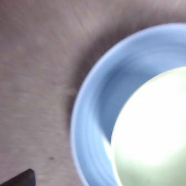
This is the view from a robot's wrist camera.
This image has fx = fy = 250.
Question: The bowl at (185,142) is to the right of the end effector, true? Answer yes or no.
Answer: Yes.

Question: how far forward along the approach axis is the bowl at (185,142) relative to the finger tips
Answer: 13.9 cm.

